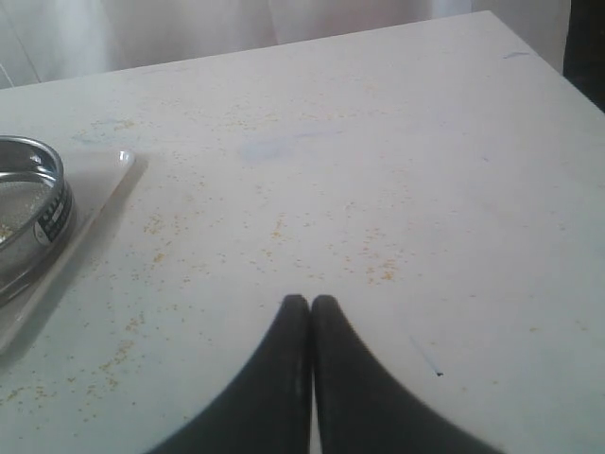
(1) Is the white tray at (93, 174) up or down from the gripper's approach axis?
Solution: down
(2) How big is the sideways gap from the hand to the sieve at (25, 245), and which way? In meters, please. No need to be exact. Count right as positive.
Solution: -0.18
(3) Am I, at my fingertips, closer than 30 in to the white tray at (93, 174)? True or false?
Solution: True
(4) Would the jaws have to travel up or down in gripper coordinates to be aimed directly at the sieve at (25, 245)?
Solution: down
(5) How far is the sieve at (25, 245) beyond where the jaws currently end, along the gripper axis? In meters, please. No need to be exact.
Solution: 0.19
